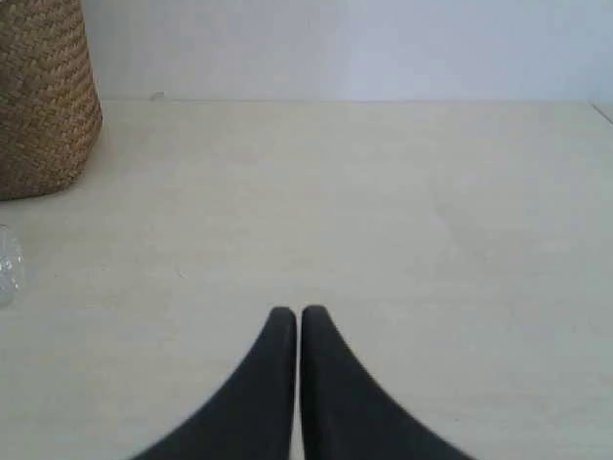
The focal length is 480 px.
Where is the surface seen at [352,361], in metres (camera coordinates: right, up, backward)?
(0.009, -0.025, -0.091)

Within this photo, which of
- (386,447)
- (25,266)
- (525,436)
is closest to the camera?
(386,447)

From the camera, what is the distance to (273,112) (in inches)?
25.38

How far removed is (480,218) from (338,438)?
0.416m

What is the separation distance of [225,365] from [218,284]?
0.077 m

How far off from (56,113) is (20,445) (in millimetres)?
296

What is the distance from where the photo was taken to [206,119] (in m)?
0.627

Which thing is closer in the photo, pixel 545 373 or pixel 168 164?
pixel 545 373

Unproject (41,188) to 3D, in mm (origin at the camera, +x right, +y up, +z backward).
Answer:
(-256, 41, -466)

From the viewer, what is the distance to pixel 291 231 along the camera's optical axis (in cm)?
43.3

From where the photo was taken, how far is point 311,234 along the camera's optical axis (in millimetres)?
430

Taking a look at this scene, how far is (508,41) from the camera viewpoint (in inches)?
24.69

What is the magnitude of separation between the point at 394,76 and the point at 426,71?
0.138 feet

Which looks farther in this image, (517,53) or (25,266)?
(517,53)

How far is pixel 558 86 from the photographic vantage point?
2.185 ft

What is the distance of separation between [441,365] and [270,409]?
269 millimetres

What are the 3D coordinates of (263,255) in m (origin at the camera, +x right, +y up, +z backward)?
(-0.037, -0.021, -0.407)

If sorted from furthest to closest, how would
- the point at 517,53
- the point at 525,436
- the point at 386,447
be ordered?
the point at 517,53 → the point at 525,436 → the point at 386,447

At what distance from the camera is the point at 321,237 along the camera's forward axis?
1.397 feet

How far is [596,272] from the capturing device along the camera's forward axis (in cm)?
39.0

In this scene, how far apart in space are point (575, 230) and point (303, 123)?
335 millimetres

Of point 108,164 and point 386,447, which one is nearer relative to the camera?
point 386,447

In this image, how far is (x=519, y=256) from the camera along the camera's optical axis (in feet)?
1.333
